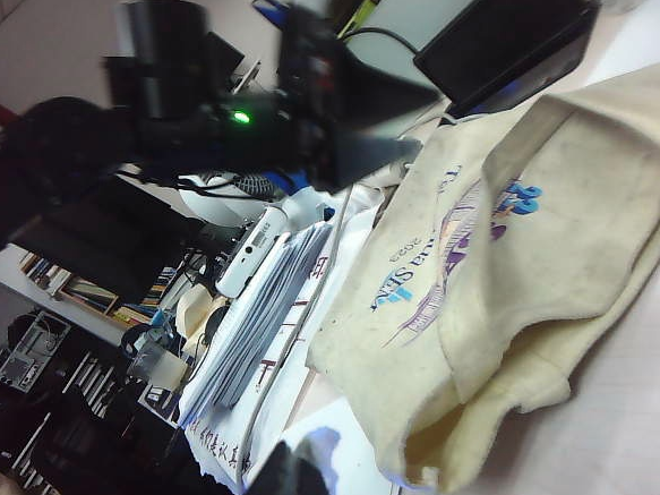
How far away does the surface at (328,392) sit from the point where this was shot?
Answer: Close to 54 cm.
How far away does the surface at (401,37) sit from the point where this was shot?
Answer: Close to 73 cm.
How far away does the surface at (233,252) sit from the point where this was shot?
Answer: Close to 89 cm.
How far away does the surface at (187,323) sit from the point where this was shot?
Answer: Close to 115 cm.
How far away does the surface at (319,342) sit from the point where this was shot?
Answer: Close to 55 cm.
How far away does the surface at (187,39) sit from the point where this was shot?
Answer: Close to 34 cm.
